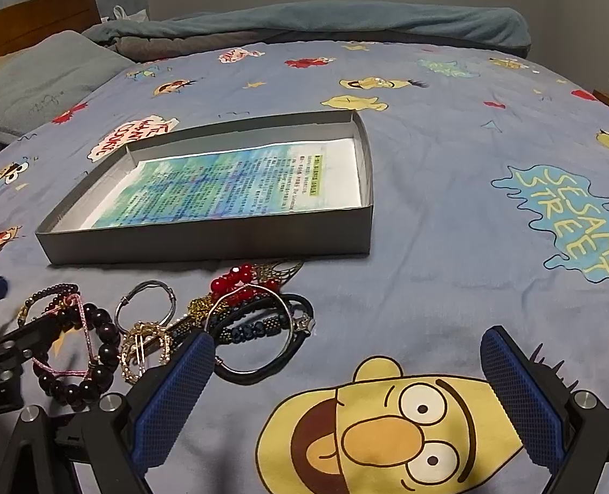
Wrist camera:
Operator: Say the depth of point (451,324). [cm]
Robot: 16.3cm
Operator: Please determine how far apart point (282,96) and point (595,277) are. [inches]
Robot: 19.9in
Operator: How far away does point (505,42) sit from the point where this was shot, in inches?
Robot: 34.1in
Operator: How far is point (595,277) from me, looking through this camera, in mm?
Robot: 172mm
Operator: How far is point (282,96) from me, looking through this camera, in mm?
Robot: 515mm
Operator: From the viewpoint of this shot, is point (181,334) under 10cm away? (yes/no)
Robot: no
